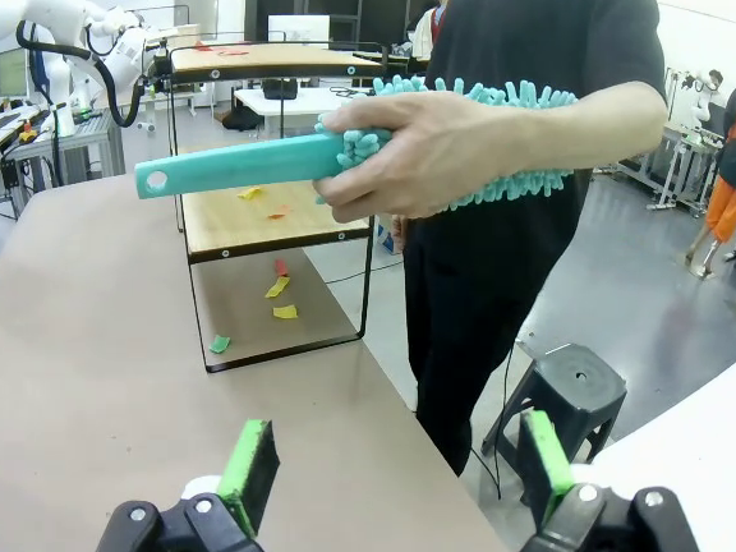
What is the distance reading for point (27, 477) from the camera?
0.35 m

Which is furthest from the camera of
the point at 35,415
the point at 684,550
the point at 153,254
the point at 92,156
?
the point at 92,156

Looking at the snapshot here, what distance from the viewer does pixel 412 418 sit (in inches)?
19.15

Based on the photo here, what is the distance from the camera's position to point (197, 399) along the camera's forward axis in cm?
48.6

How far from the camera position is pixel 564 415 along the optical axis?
44.38 inches

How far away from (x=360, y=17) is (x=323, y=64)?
584.4 cm

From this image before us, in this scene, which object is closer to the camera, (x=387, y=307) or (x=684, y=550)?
(x=684, y=550)

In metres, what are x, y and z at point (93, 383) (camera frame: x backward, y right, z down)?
(-0.482, -0.334, 0.129)

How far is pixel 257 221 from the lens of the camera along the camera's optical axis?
512 millimetres

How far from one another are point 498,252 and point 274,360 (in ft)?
1.20

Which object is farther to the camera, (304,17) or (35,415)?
(304,17)

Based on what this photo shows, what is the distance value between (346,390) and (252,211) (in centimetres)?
23.8

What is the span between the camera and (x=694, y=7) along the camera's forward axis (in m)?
3.17

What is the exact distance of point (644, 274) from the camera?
2.59 meters

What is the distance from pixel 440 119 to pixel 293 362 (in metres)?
0.38

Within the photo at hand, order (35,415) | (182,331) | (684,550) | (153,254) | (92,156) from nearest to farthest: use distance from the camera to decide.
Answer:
1. (684,550)
2. (35,415)
3. (182,331)
4. (153,254)
5. (92,156)

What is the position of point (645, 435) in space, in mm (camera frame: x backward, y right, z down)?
(-473, 343, 194)

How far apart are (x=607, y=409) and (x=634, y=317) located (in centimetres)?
130.3

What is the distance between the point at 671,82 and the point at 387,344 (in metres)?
3.76

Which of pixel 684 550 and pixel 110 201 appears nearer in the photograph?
pixel 684 550

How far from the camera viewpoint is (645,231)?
3202mm

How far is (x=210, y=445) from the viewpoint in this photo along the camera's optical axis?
17.03 inches

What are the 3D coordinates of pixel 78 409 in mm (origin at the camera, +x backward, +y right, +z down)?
(-443, -334, 152)
